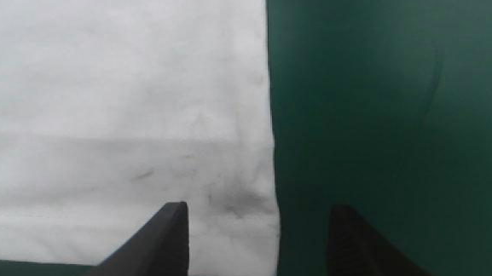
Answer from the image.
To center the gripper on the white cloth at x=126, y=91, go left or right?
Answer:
Left.
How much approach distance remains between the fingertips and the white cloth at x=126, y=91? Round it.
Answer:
3 centimeters.
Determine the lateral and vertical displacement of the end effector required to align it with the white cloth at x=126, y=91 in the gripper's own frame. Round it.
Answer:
4 centimeters left; 3 centimeters up.
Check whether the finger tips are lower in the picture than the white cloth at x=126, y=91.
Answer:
Yes.
